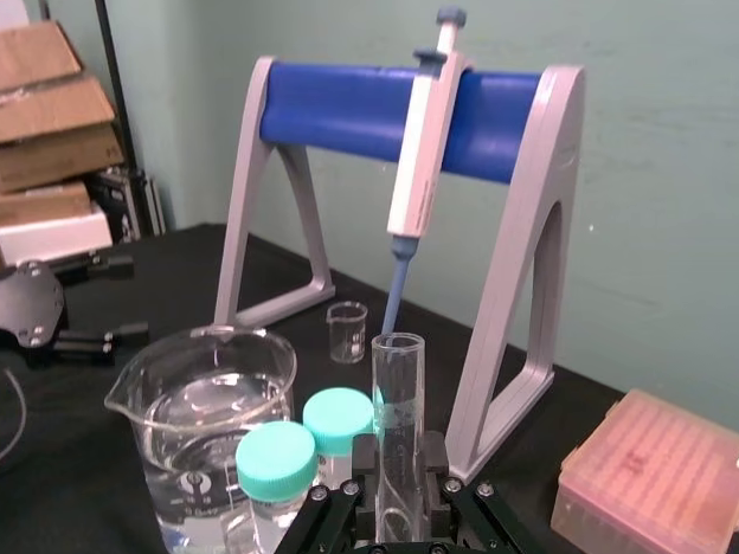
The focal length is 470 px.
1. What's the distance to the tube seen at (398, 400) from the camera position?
151 millimetres
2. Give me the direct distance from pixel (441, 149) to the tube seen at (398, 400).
207 millimetres
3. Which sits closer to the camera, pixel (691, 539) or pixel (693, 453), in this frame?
Pixel (691, 539)
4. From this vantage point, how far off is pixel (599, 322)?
710 millimetres
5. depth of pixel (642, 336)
672 millimetres
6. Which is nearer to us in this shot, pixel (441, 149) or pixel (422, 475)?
Pixel (422, 475)
